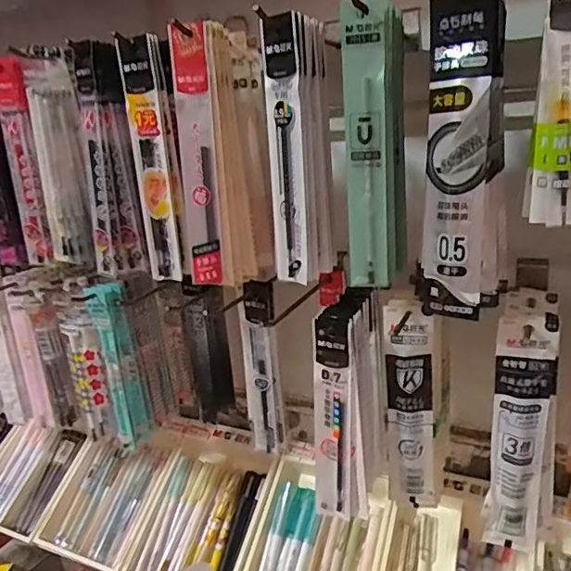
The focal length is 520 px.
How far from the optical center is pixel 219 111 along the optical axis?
0.356 metres

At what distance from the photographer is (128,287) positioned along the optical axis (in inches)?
19.91

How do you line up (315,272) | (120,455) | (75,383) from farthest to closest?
1. (120,455)
2. (75,383)
3. (315,272)

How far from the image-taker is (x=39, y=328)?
1.697ft

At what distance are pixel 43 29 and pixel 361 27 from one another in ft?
1.162

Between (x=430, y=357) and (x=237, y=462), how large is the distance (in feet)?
1.127

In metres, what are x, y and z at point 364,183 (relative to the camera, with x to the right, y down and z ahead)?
(0.051, -0.066, 0.334)

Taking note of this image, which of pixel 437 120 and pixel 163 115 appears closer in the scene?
pixel 437 120

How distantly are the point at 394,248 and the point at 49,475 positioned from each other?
0.598 meters

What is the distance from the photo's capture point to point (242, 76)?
39.1 cm

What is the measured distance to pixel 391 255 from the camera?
1.169ft

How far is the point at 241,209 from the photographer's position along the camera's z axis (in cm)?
38.7

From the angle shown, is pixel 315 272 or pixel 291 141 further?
pixel 315 272

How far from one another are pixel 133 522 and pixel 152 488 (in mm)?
43

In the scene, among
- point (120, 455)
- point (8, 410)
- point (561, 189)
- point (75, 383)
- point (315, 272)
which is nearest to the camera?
point (561, 189)

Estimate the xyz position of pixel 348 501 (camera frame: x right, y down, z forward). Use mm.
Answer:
(51, 172, 413)

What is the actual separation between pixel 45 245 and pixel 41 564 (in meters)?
0.649

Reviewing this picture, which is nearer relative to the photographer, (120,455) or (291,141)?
(291,141)

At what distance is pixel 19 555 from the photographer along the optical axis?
876 mm

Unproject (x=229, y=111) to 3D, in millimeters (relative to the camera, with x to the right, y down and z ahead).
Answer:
(-40, -123, 366)

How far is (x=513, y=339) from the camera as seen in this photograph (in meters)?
0.339

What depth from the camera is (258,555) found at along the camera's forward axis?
562 mm

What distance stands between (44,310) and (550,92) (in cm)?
46.4
